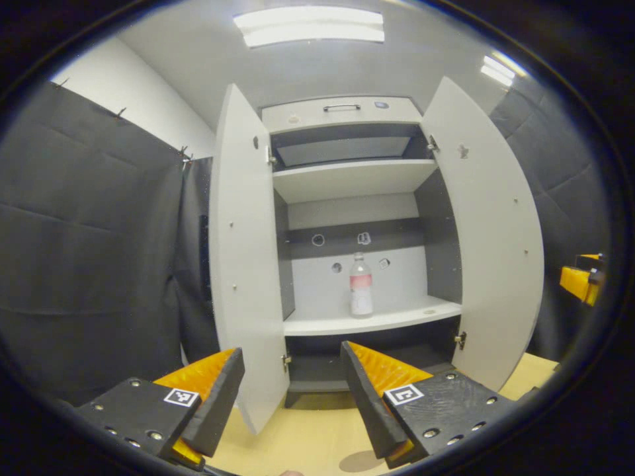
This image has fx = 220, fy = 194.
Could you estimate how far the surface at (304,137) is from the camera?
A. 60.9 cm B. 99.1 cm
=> A. 60.9 cm
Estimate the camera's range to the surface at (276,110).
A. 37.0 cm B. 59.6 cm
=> B. 59.6 cm
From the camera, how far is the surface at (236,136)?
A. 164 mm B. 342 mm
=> B. 342 mm
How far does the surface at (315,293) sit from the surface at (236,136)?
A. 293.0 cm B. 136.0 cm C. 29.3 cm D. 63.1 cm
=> D. 63.1 cm
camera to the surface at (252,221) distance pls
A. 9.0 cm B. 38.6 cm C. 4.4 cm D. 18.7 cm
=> B. 38.6 cm
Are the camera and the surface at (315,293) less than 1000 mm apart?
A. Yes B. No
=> A. Yes
